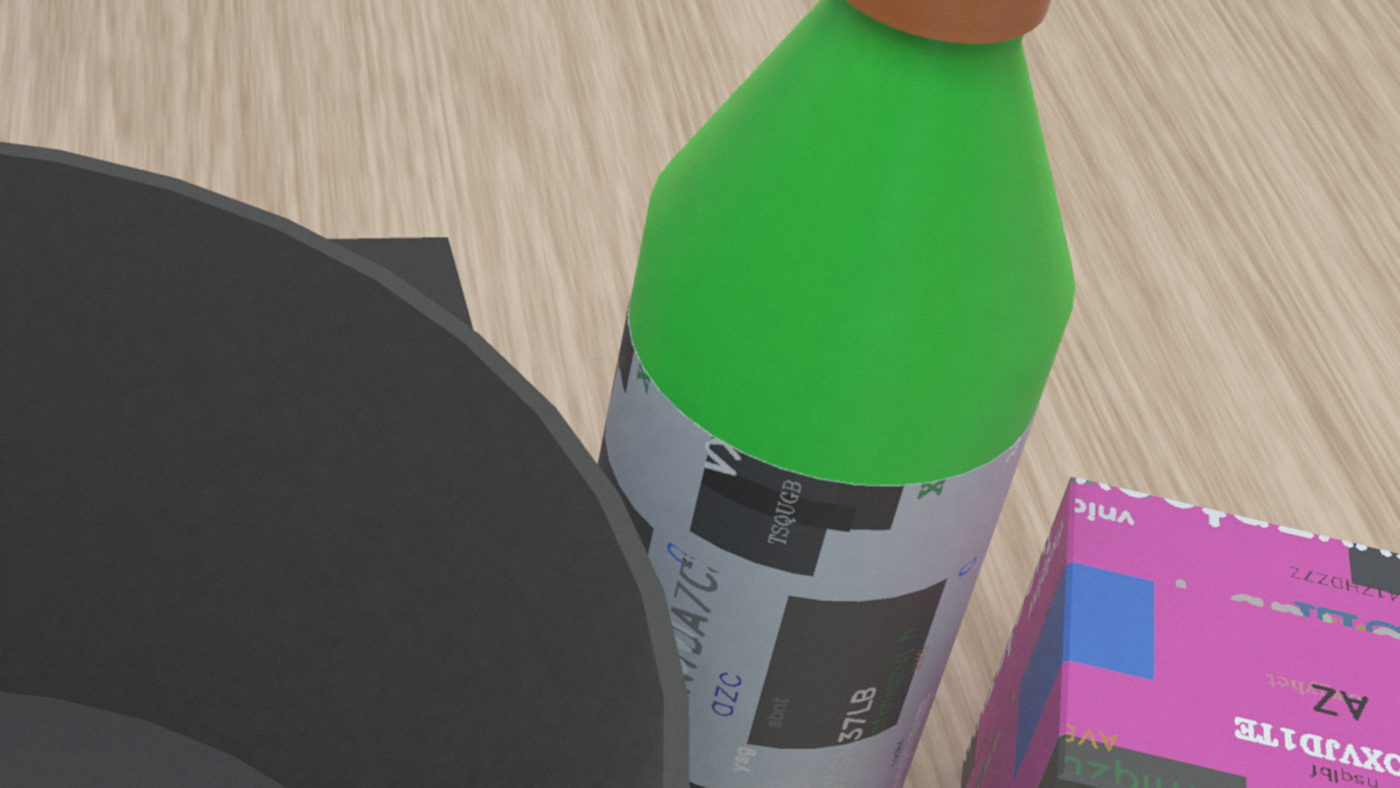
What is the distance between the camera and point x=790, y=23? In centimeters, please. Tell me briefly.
Measured from the camera, point x=790, y=23 is 61.1 cm away.
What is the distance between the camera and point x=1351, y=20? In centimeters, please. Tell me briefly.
Measured from the camera, point x=1351, y=20 is 66.8 cm away.
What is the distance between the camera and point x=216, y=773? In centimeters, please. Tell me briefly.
Measured from the camera, point x=216, y=773 is 38.3 cm away.
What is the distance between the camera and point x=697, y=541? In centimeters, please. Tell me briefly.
Measured from the camera, point x=697, y=541 is 32.2 cm away.
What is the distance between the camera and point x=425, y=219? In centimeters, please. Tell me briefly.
Measured from the camera, point x=425, y=219 is 51.7 cm away.
